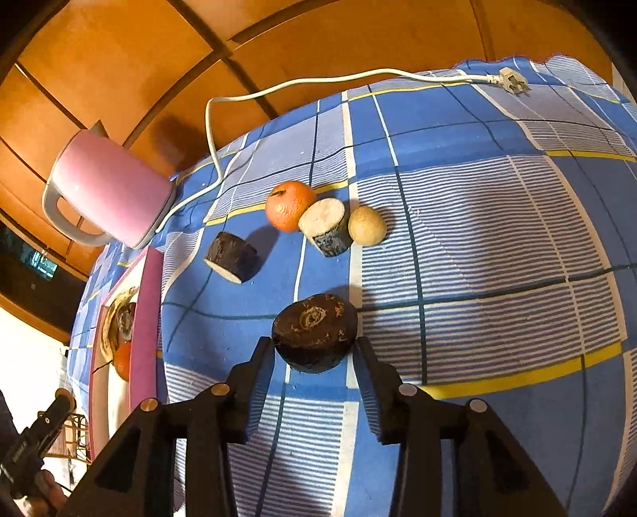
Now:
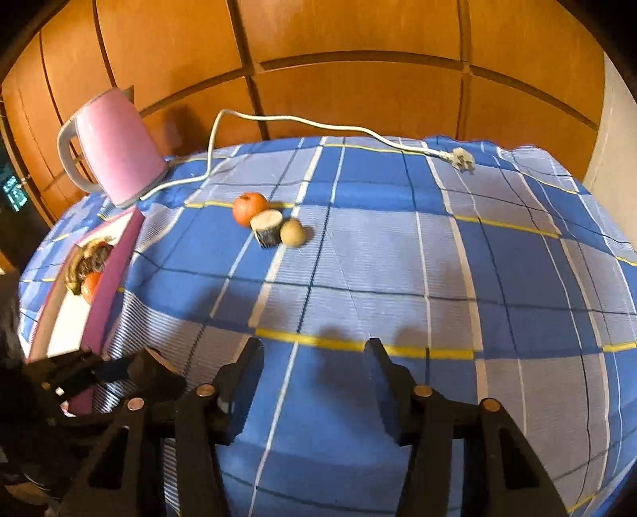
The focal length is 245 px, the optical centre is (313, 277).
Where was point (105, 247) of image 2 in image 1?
[128, 308]
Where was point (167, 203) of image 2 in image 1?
[183, 228]
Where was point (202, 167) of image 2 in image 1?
[212, 172]
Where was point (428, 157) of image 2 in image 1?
[474, 85]
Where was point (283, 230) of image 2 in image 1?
[352, 225]
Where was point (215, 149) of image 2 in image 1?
[220, 148]
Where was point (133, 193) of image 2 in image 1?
[146, 229]
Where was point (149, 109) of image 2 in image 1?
[132, 136]
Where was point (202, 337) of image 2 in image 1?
[285, 417]
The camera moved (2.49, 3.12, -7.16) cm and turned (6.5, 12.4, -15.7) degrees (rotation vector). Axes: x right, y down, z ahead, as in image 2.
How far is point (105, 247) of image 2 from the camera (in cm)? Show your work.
Same point in image 1: (128, 308)
Lens distortion: too large to triangulate
Estimated depth ≈ 22.8 cm
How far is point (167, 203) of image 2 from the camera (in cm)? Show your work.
Same point in image 1: (183, 228)
Lens distortion: too large to triangulate
Estimated depth ≈ 31.3 cm
